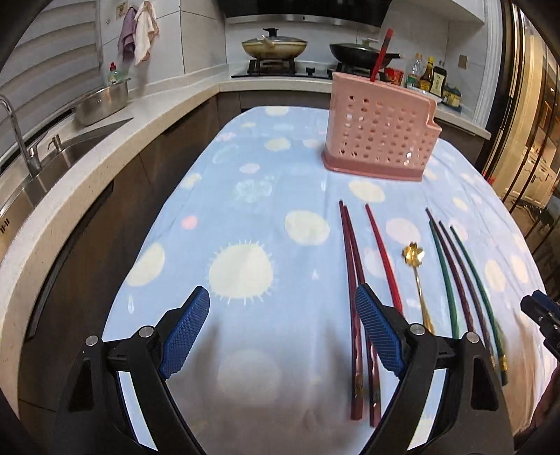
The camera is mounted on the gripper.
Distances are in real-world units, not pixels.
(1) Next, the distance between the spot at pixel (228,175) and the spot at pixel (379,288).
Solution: 0.245m
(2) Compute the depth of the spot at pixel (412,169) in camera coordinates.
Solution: 0.306m
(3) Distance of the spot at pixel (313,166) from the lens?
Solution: 0.323m
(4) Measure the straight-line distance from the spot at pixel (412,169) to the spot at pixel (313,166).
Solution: 0.172m
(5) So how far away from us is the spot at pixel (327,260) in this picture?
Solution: 0.206m
